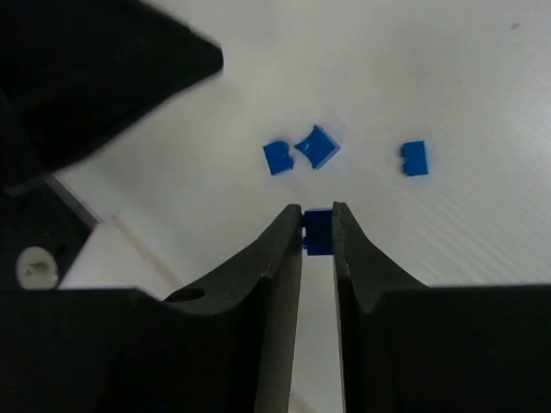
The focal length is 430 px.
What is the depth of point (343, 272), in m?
0.09
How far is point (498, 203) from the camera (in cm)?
19.3
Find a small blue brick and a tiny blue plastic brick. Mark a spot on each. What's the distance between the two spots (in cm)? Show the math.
Small blue brick: at (277, 152), depth ≈ 21.7 cm
Tiny blue plastic brick: at (316, 146), depth ≈ 21.3 cm
Offset across the image ≈ 2.1 cm
Depth offset = 21.7 − 21.3 = 0.4 cm
Distance = √(offset across the image² + depth offset²) = √(2.1² + 0.4²) = 2.1 cm
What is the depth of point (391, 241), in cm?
20.6
